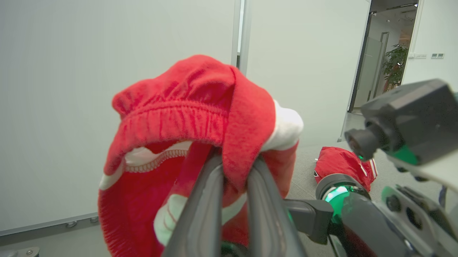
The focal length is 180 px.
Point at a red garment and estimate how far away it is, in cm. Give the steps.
Position in the image: (343, 164)
Edges: (316, 163), (376, 172)
Apparent size = sqrt((376 - 316)^2 + (172 - 163)^2) = 61 px
Real size: about 16.1 cm
Depth = focal length * real size / apparent size = 180 * 16.1 / 61 = 47.5 cm
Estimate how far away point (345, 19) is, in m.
1.099
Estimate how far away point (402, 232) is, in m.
0.094
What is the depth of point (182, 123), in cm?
7.7
